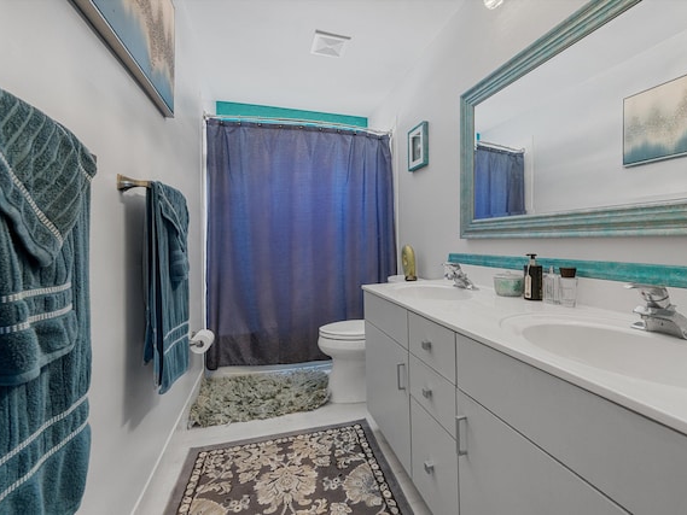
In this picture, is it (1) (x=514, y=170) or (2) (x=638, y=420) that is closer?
(2) (x=638, y=420)

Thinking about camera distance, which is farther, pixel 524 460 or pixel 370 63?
pixel 370 63

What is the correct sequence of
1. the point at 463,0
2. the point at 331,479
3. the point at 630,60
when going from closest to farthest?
1. the point at 630,60
2. the point at 331,479
3. the point at 463,0

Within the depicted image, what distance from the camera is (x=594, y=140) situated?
1.02 meters

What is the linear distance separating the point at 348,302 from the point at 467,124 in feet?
5.05

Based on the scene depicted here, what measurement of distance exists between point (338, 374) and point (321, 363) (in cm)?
66

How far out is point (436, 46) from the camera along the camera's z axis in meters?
1.96

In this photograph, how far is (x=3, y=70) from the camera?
59 centimetres

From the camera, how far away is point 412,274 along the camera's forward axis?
2.12 metres

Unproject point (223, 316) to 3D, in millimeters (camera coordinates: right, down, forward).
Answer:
(-882, 440, 2391)

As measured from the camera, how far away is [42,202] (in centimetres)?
54

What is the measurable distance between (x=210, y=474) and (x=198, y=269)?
4.20 feet

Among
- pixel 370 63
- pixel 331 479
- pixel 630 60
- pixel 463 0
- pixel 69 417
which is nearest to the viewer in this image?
pixel 69 417

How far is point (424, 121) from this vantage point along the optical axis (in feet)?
6.77

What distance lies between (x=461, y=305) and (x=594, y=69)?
909mm

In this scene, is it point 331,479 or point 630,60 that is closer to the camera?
point 630,60

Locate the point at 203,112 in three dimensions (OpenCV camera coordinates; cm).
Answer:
(-103, -107, 238)

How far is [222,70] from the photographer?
93.7 inches

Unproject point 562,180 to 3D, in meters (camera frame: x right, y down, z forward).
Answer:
(0.82, -0.29, 1.14)

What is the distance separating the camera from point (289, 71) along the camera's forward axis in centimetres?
237

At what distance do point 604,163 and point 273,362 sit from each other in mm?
2308

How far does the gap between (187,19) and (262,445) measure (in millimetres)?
2376

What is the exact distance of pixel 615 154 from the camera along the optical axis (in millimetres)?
958
